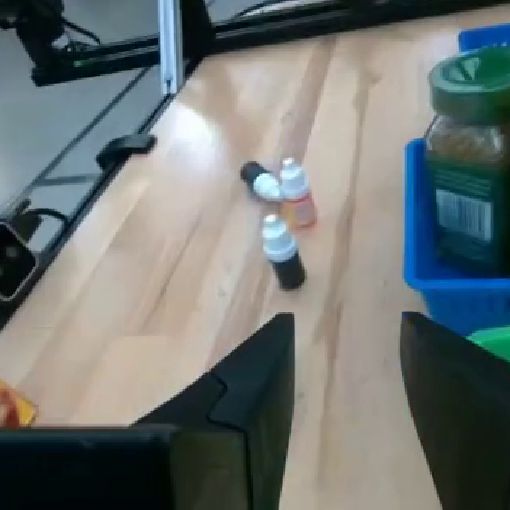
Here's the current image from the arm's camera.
Looking from the camera, where would a wedge on the white cap located at column 279, row 246 stop it from drifting sideways into the green-lidded jar, left or right?
A. right B. left

A.

In top-left-origin pixel coordinates, is the y of the white cap located at column 279, row 246 minus the y of the green-lidded jar negative or positive?
A. positive B. negative

A.

If you rotated this photo by 180 degrees, would the white cap located at column 279, row 246 be the lower of the two, compared with the green-lidded jar?
A. yes B. no

B.

Which side of the green-lidded jar do I put my fingers on to slide it closer to the gripper, left or right, in the camera view?
A. left B. right

B.

